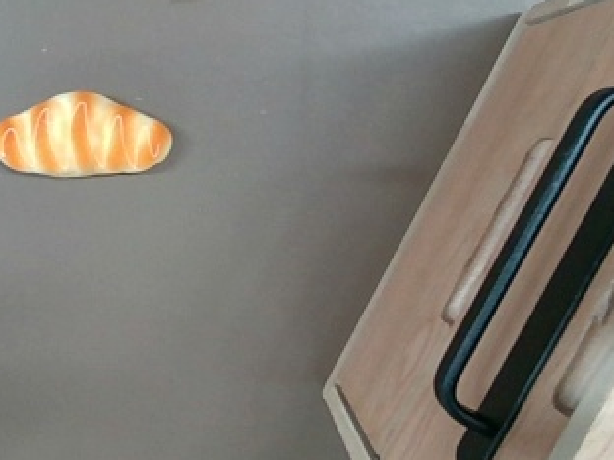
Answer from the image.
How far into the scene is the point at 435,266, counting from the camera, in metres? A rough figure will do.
0.53 m.
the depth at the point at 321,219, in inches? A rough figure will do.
I'd estimate 24 in.
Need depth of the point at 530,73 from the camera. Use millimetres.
Around 538 mm.
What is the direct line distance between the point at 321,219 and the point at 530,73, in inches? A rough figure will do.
Around 7 in, point to point.
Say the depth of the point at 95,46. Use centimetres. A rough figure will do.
57 cm or so.
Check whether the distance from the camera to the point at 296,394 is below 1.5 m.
Yes
